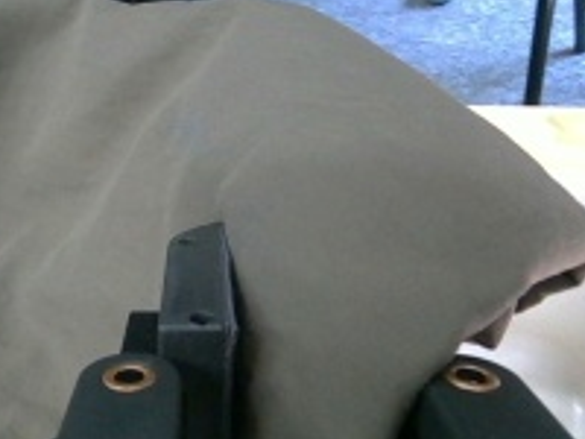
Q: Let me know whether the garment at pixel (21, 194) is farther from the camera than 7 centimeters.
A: Yes.
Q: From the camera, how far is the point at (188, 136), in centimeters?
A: Approximately 13.2 centimeters.
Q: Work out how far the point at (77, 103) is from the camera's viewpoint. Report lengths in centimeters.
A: About 15.6 centimeters from the camera.
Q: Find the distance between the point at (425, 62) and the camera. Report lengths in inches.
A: Close to 54.5 inches.
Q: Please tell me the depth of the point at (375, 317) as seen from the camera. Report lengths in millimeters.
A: Roughly 82 millimeters.
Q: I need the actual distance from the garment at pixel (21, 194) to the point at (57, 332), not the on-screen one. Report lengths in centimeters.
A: About 4.3 centimeters, straight-line.
